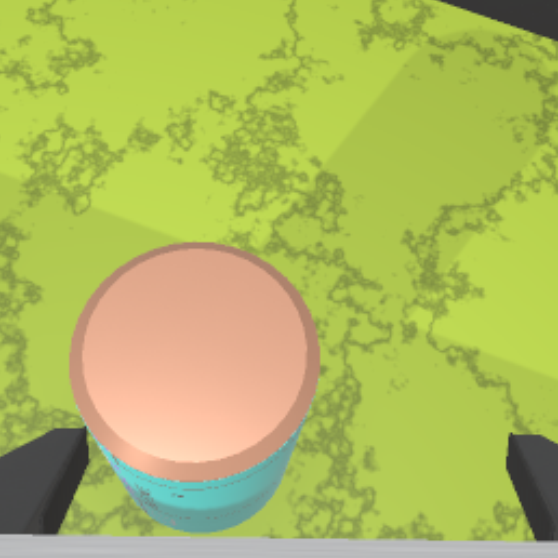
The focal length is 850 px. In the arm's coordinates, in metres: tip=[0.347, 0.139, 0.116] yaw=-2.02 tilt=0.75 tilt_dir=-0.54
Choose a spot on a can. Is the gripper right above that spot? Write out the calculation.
Can: pixel (195, 381)
Spot straight below the gripper: (257, 545)
Error right in the picture ≈ -0.022 m
Error up in the picture ≈ 0.028 m
Picture right, in the arm's axes = (cos(yaw), sin(yaw)) = (cos(-2.02), sin(-2.02)) = (-0.434, -0.901)
Picture up, in the arm's axes = (-sin(yaw), cos(yaw)) = (0.901, -0.434)
Move = error right × picture right + error up × picture up = -0.022 × (-0.434, -0.901) + 0.028 × (0.901, -0.434) = (0.035, 0.008) m
Target = tip + move = (0.347, 0.139) + (0.035, 0.008) = (0.382, 0.147) m
Length of the move = √(0.035² + 0.008²) = 0.036 m
Lined up (within 0.02 m)? 0.036 ≥ 0.02, so no
